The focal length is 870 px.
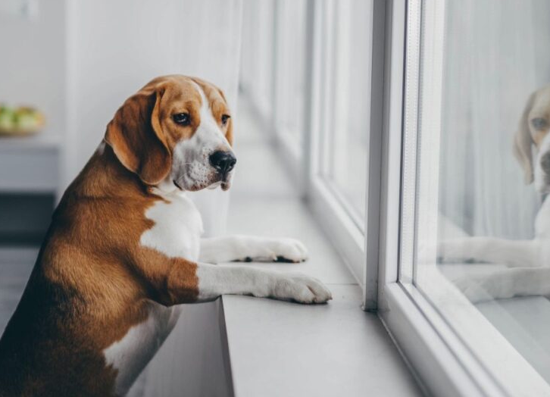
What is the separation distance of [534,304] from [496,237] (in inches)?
5.9

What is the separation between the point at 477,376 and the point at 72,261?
0.77m

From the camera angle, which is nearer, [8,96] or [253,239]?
[253,239]

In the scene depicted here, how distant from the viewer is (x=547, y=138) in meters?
0.97

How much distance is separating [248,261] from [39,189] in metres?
1.89

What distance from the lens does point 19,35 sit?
151 inches

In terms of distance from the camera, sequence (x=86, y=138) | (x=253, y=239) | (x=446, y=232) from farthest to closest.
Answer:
1. (x=86, y=138)
2. (x=253, y=239)
3. (x=446, y=232)

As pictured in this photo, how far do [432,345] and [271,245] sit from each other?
710 mm

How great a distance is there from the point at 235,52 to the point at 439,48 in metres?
0.77

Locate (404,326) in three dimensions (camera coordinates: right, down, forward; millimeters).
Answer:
(211, 210, 1421)

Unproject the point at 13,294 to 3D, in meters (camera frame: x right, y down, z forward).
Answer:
(-0.97, 0.35, 3.22)

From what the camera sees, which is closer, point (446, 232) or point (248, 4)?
point (446, 232)

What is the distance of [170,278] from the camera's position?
1.56 m

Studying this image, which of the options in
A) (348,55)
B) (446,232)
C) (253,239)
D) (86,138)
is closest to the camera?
(446,232)

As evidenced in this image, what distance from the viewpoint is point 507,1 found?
1.10 metres

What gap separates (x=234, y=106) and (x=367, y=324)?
0.70 meters

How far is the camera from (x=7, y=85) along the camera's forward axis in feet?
12.7

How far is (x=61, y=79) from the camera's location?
152 inches

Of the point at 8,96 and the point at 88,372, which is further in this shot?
the point at 8,96

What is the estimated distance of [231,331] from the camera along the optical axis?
4.91 ft

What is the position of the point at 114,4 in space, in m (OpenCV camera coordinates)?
(-0.64, -0.77, 3.47)

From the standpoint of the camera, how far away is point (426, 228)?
148 centimetres

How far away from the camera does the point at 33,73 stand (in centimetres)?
386
